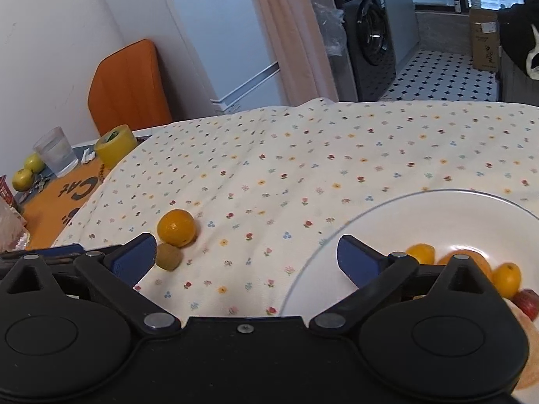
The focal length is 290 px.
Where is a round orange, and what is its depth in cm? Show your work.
Pixel: (177, 225)
Endpoints: (168, 212), (185, 245)
Apparent size = sqrt((185 - 168)**2 + (245 - 212)**2) = 37 px
Physical size ~ 3.7 cm
Distance from the camera = focal length * physical size / apparent size = 290 * 3.7 / 37 = 29.0 cm
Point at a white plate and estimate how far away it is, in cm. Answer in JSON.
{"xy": [450, 220], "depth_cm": 16.8}
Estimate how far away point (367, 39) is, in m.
1.469
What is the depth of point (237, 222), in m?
0.283
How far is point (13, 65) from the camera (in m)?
0.879
